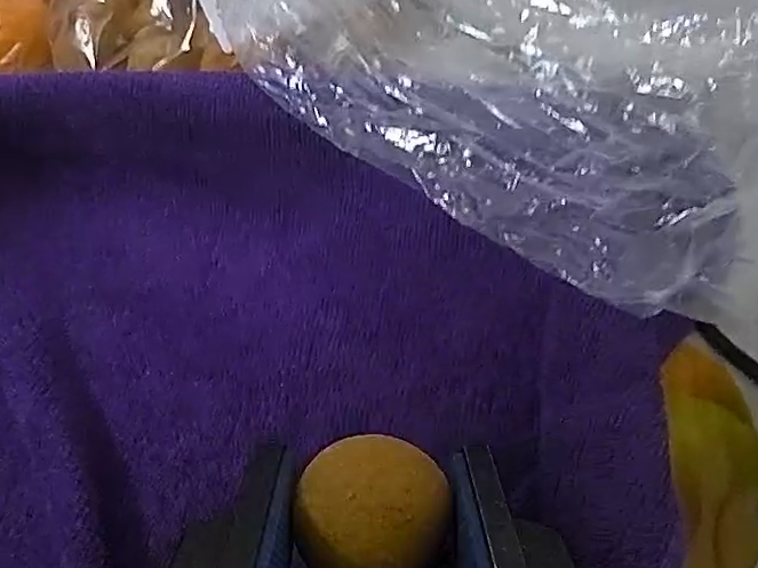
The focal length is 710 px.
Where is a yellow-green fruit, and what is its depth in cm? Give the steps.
Position in the image: (374, 506)
Edge pixels: (299, 486), (439, 546)
Size in the image = √((439 − 299)² + (546 − 486)²) = 152 px
Physical size ≈ 2.4 cm
Distance from the camera = focal length × physical size ÷ size in the image = 710 × 2.4 ÷ 152 = 11.2 cm
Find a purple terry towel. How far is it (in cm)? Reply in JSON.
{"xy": [6, 326], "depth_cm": 15.7}
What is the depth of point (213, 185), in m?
0.172
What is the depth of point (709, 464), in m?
0.144
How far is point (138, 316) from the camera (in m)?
0.160
